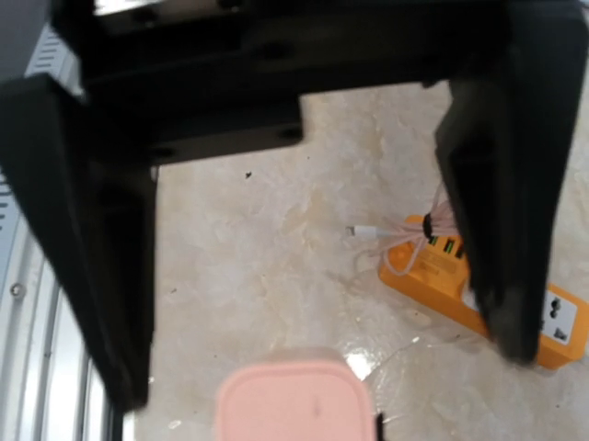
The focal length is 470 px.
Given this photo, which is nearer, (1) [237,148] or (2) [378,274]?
(1) [237,148]

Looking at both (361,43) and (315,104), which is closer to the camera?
(361,43)

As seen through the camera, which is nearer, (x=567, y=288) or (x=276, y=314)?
(x=276, y=314)

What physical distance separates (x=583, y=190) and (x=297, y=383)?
42.9cm

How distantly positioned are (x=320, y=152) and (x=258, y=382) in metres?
0.335

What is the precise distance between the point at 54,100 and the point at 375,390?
280mm

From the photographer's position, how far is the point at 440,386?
1.015ft

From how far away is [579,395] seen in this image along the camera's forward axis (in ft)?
1.012

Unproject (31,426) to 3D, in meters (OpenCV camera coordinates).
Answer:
(-0.173, 0.138, 0.275)

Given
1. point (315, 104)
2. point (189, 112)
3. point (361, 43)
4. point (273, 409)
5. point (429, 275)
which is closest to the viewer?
point (273, 409)

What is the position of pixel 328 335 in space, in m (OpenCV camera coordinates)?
(0.027, 0.080, 0.323)

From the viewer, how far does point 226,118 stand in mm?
134

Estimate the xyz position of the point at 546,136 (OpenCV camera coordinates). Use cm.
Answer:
(5.3, -1.7, 8.8)

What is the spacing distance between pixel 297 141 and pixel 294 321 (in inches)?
8.04

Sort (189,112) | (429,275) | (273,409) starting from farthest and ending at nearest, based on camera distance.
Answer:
(429,275) > (189,112) > (273,409)

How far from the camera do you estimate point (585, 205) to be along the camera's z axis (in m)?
0.392

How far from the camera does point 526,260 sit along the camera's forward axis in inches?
3.71

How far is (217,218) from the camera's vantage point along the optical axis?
0.361 meters

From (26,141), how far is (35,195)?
0.038ft

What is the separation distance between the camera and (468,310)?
311mm

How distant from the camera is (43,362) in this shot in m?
0.296

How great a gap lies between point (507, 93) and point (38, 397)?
32.6 centimetres

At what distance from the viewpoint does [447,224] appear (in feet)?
0.891
